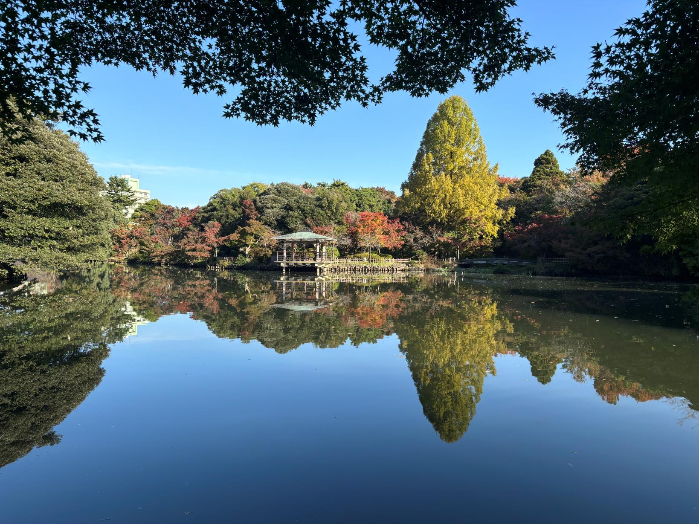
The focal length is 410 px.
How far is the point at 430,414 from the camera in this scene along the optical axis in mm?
4656

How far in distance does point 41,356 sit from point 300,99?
5.75 meters

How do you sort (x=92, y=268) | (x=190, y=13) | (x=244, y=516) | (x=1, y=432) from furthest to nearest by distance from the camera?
(x=92, y=268) → (x=190, y=13) → (x=1, y=432) → (x=244, y=516)

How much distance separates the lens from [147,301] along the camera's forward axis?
45.7 ft

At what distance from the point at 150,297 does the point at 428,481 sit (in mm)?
14140

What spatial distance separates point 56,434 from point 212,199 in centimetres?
3853

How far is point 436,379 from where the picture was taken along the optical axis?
5836mm

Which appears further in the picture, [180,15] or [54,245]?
[54,245]

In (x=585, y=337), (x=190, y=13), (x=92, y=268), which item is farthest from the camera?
(x=92, y=268)

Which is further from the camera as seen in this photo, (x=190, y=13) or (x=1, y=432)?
(x=190, y=13)

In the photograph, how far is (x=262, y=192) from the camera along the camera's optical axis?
1483 inches

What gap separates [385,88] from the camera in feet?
19.4

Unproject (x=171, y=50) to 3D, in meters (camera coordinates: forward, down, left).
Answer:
(5.34, -2.73, 2.30)

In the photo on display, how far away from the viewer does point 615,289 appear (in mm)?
17719

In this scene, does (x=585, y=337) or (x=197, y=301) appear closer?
(x=585, y=337)

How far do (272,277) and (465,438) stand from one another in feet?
73.4

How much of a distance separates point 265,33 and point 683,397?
22.4 feet

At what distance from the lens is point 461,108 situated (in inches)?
1193

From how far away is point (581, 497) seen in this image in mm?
3113

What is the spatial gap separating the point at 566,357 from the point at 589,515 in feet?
15.2

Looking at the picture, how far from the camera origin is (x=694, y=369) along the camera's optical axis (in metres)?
6.21

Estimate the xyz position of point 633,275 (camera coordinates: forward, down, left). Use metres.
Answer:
(24.31, 0.78, -16.71)

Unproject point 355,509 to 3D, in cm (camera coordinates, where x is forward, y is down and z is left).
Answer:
(295, 176, -4)
